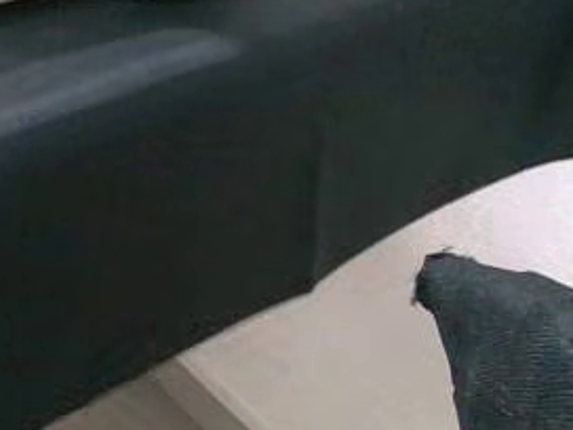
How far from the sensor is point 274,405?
86.8 cm

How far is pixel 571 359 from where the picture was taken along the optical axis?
0.077m

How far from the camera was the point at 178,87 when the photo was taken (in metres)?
0.222

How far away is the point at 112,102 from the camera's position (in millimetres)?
210

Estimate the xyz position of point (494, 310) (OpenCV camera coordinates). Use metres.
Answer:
(0.020, 0.010, 0.088)

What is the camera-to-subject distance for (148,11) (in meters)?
0.246

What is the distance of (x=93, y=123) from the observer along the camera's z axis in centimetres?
20.7

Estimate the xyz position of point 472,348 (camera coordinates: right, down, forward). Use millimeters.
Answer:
(19, 14, 93)

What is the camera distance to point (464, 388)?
9.6cm

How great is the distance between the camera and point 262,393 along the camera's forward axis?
2.865 feet

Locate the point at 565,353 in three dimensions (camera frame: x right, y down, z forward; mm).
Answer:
(24, 12, 77)

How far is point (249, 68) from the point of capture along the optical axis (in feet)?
0.776
